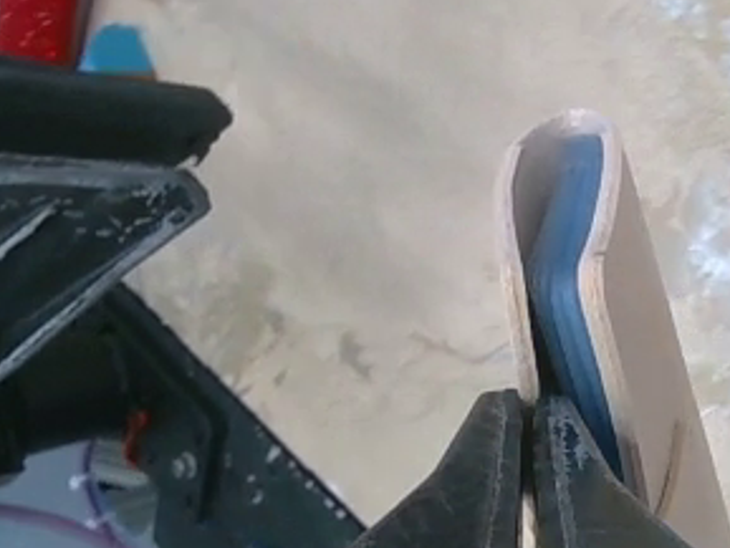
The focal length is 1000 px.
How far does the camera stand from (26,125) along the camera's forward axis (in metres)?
0.300

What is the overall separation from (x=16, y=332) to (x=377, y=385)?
0.551 feet

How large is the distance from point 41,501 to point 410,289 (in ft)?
1.432

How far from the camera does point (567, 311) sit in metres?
0.130

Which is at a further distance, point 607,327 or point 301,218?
point 301,218

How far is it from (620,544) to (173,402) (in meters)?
0.471

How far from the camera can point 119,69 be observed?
0.508m

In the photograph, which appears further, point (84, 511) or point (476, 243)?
point (84, 511)

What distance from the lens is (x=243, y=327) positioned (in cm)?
49.1

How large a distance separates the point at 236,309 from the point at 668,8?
27.7 cm

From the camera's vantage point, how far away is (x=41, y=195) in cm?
26.3

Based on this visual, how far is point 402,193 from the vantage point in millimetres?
381

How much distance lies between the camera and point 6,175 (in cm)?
25.6

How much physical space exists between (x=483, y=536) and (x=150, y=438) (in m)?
0.497

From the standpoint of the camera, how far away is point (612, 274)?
131mm

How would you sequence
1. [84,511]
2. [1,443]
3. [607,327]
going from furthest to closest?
[84,511]
[1,443]
[607,327]

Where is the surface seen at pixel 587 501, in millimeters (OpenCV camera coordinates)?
(22, 22, 95)

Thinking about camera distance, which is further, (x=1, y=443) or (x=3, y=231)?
(x=1, y=443)

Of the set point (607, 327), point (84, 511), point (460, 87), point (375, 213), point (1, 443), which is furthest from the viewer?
point (84, 511)

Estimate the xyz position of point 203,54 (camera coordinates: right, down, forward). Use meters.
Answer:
(-0.072, -0.101, 0.481)

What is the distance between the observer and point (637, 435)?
132mm

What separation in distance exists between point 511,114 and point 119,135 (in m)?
0.122

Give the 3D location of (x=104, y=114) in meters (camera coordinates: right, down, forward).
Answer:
(-0.072, -0.045, 0.297)
